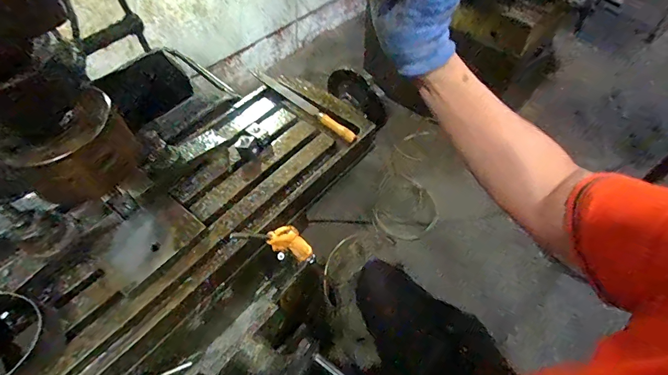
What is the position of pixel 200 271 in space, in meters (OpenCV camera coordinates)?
(-0.185, 0.116, 0.520)

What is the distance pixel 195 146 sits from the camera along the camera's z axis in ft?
1.931

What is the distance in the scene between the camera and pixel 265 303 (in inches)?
25.80

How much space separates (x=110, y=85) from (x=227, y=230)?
1.425ft

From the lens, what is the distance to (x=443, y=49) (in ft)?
1.046

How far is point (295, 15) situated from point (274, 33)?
156mm

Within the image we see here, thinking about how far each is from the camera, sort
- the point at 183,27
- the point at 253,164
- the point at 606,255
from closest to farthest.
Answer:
the point at 606,255 → the point at 253,164 → the point at 183,27

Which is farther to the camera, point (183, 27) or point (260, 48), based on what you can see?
point (260, 48)

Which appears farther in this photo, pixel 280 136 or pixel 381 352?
pixel 381 352

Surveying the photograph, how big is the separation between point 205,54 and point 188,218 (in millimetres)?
1552

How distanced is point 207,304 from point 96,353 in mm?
137

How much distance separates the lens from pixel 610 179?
306mm

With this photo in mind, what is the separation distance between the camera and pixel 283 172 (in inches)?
23.82

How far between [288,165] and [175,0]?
1377 millimetres

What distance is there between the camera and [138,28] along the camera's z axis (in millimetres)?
411

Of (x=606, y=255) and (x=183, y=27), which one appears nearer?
(x=606, y=255)

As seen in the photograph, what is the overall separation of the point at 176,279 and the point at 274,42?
1921 mm

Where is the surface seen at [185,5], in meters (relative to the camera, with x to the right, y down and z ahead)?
(-0.649, -0.798, 1.646)

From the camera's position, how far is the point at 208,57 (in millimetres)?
1881

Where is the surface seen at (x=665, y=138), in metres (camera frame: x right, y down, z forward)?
(0.370, -0.055, 0.420)

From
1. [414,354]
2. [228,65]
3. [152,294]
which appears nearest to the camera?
[152,294]

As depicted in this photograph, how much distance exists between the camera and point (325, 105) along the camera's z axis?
703 millimetres

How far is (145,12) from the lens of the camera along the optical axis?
1537 millimetres
